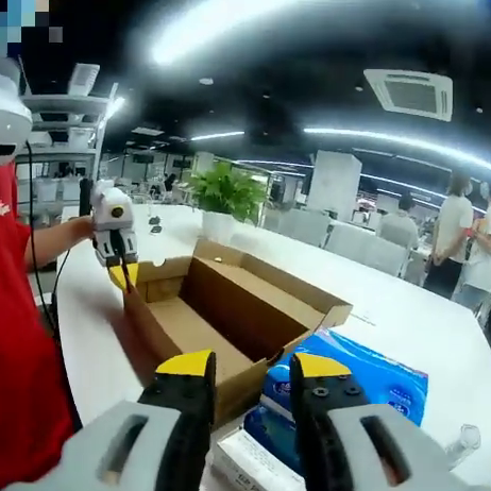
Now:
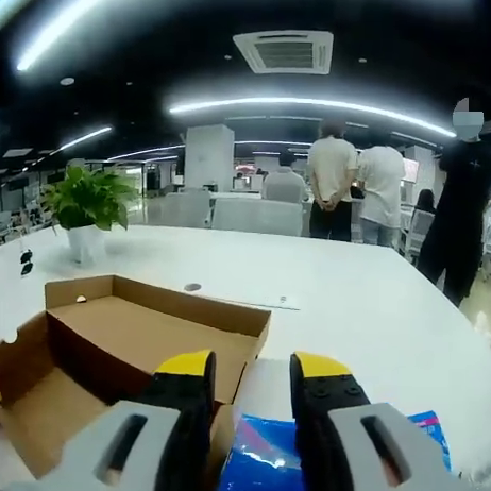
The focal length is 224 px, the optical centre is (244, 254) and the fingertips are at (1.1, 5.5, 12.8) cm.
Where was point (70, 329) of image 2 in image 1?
[215, 272]
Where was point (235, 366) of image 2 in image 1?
[311, 325]
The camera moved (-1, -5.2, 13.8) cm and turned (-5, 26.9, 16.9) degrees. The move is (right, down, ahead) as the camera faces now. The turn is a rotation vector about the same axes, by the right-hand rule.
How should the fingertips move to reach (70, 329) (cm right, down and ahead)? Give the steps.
Same point in image 1: (215, 272)
Lens distortion: too large to triangulate
Estimated depth ≈ 19.8 cm
Right of the camera ≈ -21.1 cm
Down from the camera ≈ 9.2 cm
From the fingertips = (right, down, depth) - fingertips = (-21.1, 9.2, 19.8) - (1.1, 5.5, 12.8) = (-22.2, 3.7, 7.0) cm
Between the fingers? no
